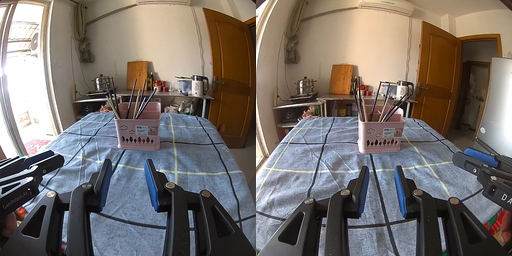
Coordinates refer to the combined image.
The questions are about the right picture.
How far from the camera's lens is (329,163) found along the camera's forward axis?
314 mm

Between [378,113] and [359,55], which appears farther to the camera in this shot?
[359,55]

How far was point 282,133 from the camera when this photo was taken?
123.0 cm

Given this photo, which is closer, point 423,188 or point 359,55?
point 423,188

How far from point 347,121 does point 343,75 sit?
1.198 m

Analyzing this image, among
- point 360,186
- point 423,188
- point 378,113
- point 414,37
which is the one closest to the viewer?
point 360,186

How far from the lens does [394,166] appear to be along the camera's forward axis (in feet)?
1.129

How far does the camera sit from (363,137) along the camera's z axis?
37.6cm

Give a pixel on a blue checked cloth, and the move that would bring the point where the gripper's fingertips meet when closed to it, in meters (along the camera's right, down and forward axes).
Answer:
(305,161), offset (-0.237, 0.053, 0.175)

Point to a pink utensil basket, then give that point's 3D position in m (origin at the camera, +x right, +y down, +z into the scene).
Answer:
[381,136], at (-0.008, 0.026, 0.388)

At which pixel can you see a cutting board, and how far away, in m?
[340,78], 1.530 m

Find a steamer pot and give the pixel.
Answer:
(305,87)

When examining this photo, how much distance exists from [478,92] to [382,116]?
13.319 feet

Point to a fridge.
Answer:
(506, 106)

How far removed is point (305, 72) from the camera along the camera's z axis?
1.386 metres

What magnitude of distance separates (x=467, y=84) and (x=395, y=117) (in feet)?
11.006

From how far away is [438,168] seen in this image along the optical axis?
340mm

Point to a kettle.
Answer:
[404,91]

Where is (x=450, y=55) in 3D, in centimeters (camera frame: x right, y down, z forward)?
(102.2, -115.1, 141.0)

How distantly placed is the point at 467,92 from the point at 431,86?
2108mm

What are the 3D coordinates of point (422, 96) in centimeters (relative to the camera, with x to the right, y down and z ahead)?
(52.5, -43.8, 158.6)

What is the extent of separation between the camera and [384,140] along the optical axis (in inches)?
15.68

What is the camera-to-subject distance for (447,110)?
178.3 centimetres
